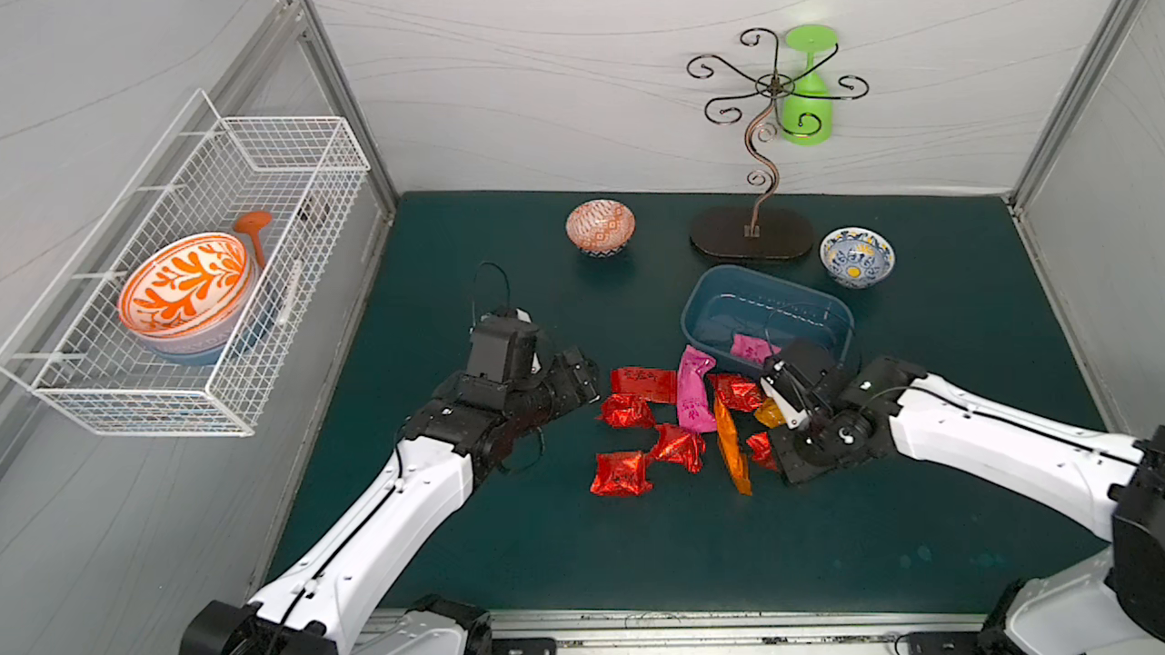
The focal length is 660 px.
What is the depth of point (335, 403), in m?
0.978
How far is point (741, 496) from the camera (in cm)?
88.8
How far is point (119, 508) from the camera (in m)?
0.664
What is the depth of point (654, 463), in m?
0.891
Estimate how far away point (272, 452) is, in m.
0.915
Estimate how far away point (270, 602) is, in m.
0.427
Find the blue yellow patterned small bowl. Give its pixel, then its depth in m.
(862, 257), 1.135 m
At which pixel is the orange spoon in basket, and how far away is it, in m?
(255, 221), 0.760 m
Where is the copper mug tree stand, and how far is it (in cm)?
(751, 233), 117.1 cm
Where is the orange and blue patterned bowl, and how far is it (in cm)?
(600, 226), 117.7 cm
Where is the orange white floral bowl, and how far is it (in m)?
(186, 296), 0.654 m
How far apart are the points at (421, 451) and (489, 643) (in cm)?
26.8
